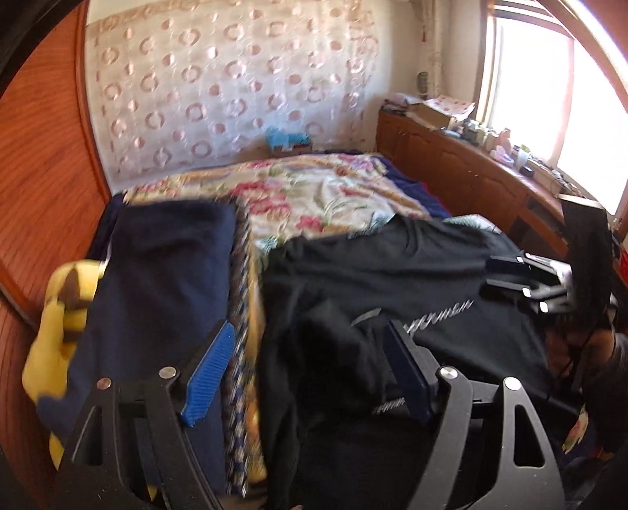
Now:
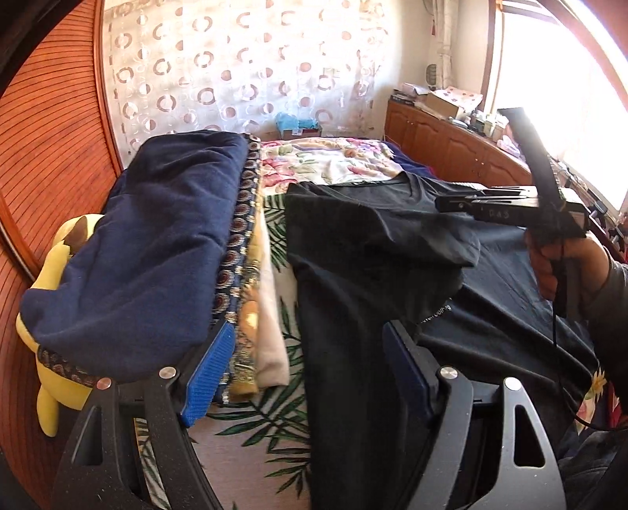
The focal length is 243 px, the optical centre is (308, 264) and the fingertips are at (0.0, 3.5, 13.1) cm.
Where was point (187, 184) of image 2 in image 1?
[175, 275]
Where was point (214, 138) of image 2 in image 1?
[198, 211]
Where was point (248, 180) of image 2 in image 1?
[238, 265]
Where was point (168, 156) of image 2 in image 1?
[152, 234]
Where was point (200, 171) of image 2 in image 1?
[187, 262]
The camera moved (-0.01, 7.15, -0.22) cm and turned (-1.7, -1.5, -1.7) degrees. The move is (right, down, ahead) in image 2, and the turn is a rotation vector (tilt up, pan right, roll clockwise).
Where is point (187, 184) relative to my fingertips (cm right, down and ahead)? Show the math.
Match in image 1: (175, 275)
Lens distortion: too large to triangulate
Estimated depth ≈ 17.1 cm
Right of the camera ≈ -9.7 cm
Down from the camera ≈ -6.4 cm
Offset = (right, down, depth) - fingertips = (-9.7, -6.4, 17.1) - (0.0, 3.5, 13.1) = (-9.7, -9.9, 4.0) cm
Is that point where the fingertips would close? no
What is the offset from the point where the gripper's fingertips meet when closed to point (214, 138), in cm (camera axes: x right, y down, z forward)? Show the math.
Match in image 1: (198, 211)
Lens distortion: too large to triangulate
Estimated depth ≈ 21.6 cm
Right of the camera ≈ -9.8 cm
Down from the camera ≈ -13.2 cm
Offset = (right, down, depth) - fingertips = (-9.8, -13.2, 21.6) - (0.0, 3.5, 13.1) = (-9.8, -16.7, 8.5) cm
Is that point where the fingertips would close? no
